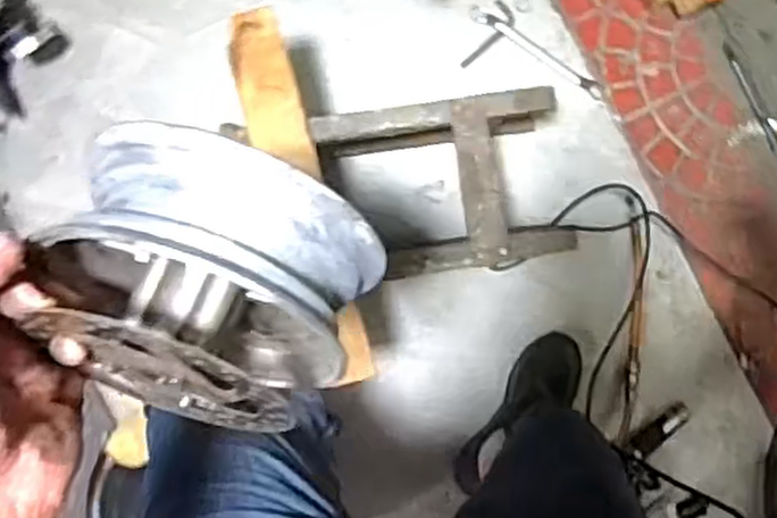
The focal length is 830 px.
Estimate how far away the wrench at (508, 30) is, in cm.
135.1
